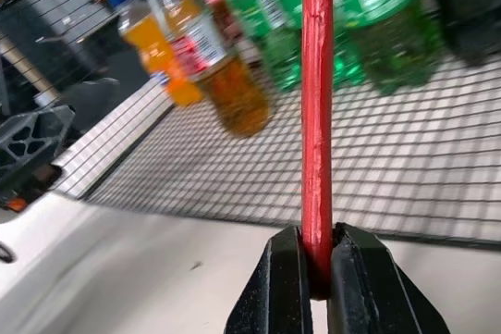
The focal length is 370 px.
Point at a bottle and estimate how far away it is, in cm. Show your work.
Position in the image: (210, 62)
Opposite edges: (184, 67), (224, 42)
Apparent span = sqrt((224 - 184)**2 + (67 - 42)**2) = 47 px
Physical span ~ 4.3 cm
Distance from the camera = focal length * physical span / apparent span = 370 * 4.3 / 47 = 33.9 cm
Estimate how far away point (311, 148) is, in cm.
8.8
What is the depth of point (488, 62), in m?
0.260
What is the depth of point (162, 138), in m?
0.484
